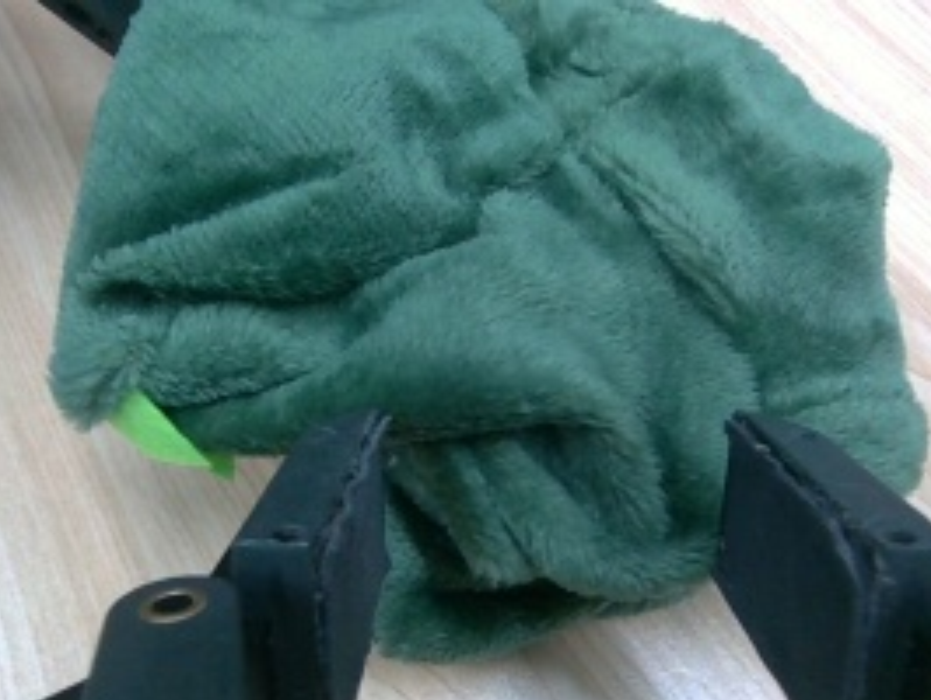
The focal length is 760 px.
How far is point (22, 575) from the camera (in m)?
0.148
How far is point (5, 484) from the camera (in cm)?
15.8
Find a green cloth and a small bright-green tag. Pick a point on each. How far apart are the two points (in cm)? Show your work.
Green cloth: pixel (491, 218), depth ≈ 12.6 cm
Small bright-green tag: pixel (141, 421), depth ≈ 12.4 cm
Difference in the image plane ≈ 6.6 cm
Depth difference = 12.6 − 12.4 = 0.2 cm
Straight-line distance = √(difference in the image plane² + depth difference²) = √(6.6² + 0.2²) = 6.6 cm
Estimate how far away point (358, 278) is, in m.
0.123
